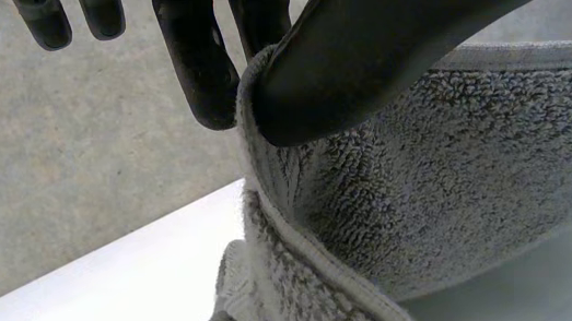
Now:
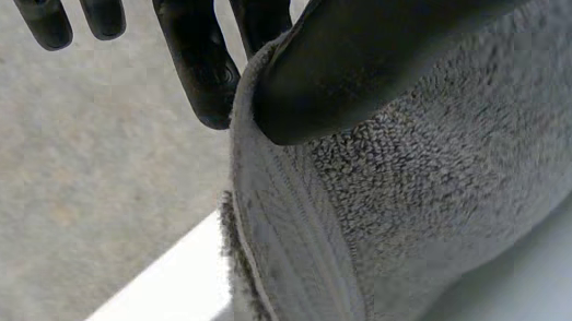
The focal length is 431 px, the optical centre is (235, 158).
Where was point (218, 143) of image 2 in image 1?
[207, 140]
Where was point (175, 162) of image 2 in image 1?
[163, 147]
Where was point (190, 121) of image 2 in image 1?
[186, 113]
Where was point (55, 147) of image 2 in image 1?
[51, 107]
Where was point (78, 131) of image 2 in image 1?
[77, 96]
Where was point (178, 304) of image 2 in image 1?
[133, 282]
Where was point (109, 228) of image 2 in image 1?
[85, 196]
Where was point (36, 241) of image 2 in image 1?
[12, 191]
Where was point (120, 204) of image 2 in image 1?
[101, 175]
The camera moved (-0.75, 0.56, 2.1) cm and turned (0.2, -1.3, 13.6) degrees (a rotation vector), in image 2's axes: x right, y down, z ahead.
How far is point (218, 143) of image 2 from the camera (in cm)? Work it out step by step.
Same point in image 1: (207, 140)
Lens distortion: small
Without the rotation = (207, 140) rotated by (-0.2, 1.3, -13.6) degrees = (213, 147)
Parallax in x = 213 - 218 = -5 px, too small to triangulate
Estimated depth: about 73.3 cm
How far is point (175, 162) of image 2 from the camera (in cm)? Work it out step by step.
Same point in image 1: (163, 147)
Lens distortion: small
Without the rotation = (163, 147) rotated by (-0.2, 1.3, -13.6) degrees = (173, 165)
Parallax in y = 165 - 162 = 3 px, too small to triangulate
Estimated depth: about 70.3 cm
